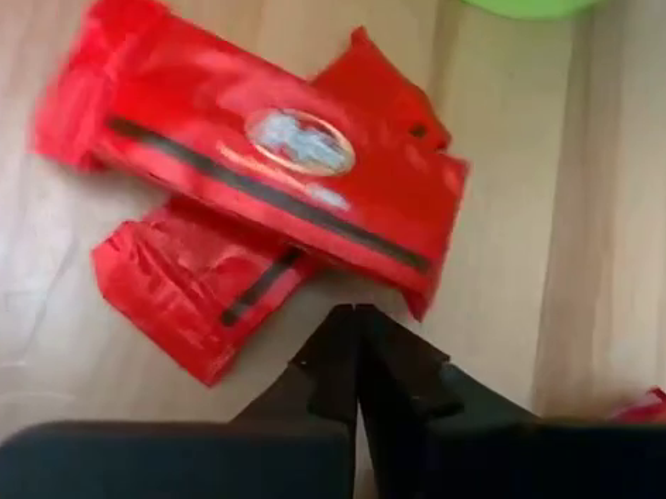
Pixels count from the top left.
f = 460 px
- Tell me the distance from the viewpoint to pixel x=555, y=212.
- 13.7 centimetres.
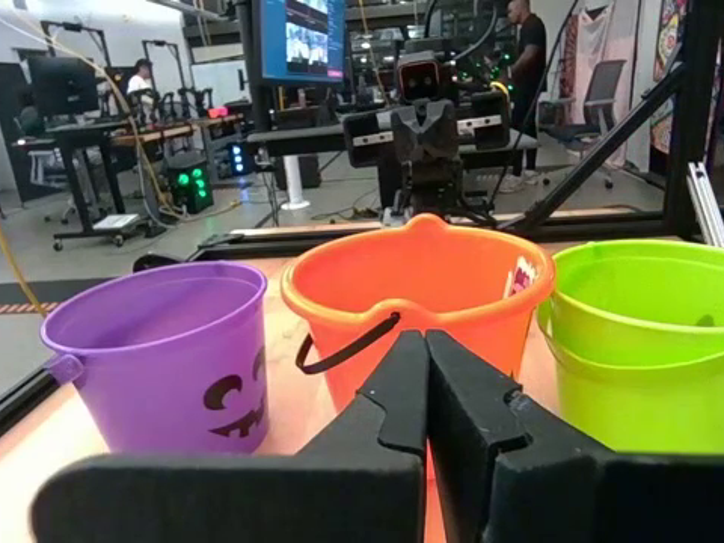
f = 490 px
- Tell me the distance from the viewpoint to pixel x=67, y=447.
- 38.7 centimetres.
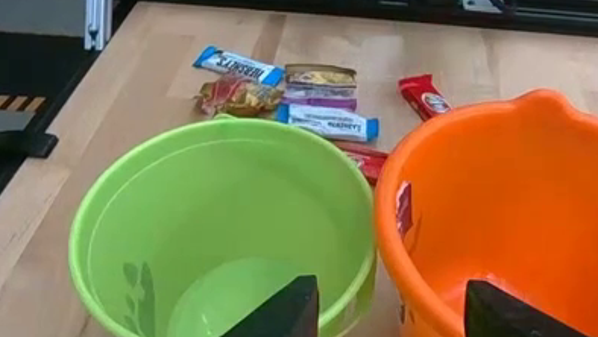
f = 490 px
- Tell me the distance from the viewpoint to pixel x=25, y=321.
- 33.3 centimetres.
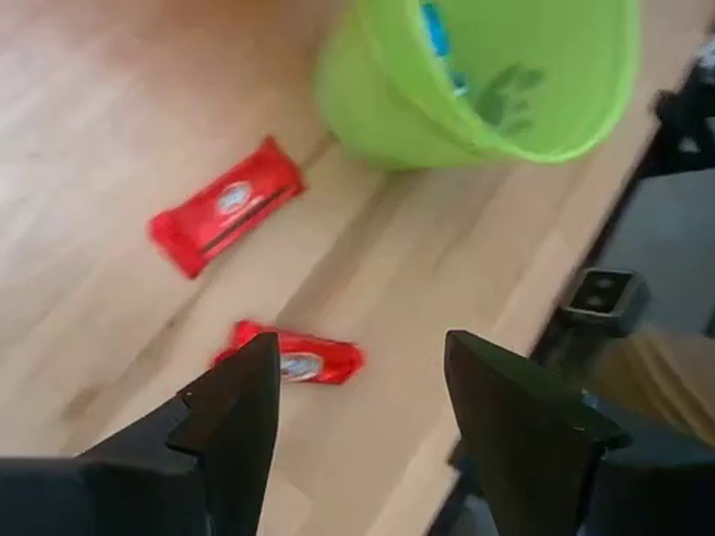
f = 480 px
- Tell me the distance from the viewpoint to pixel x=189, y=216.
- 25.8 centimetres.
